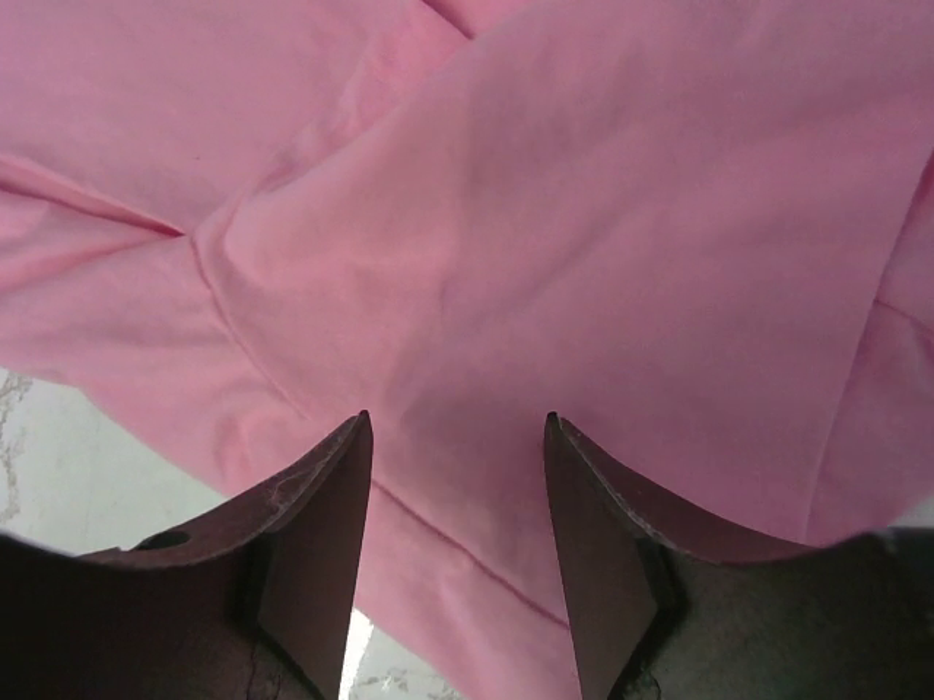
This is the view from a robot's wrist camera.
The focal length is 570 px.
forward gap from the gripper tips along the approach axis to the pink cloth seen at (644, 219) (inches): 1.7
L/R of the pink cloth w.r.t. gripper: right
